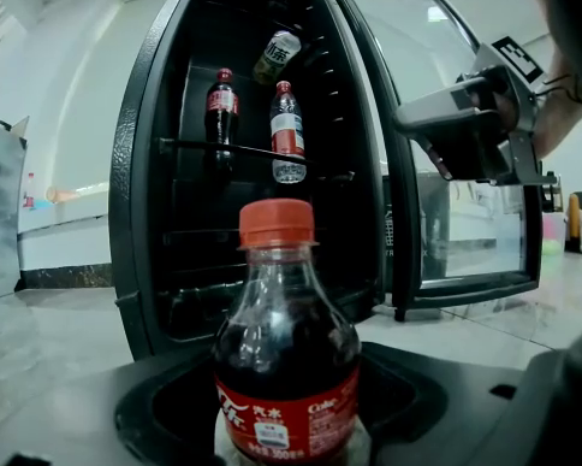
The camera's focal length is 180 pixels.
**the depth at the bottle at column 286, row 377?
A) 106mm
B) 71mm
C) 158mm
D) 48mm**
B)

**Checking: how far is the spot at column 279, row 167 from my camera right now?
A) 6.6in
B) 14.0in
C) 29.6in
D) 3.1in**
B)

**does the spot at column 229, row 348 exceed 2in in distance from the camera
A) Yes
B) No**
A)

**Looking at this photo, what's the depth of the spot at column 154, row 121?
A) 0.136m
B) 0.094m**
A)

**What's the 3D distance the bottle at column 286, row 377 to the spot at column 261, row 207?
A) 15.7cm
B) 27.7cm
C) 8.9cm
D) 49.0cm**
C)

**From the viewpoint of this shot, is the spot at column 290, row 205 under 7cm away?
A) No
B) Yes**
A)

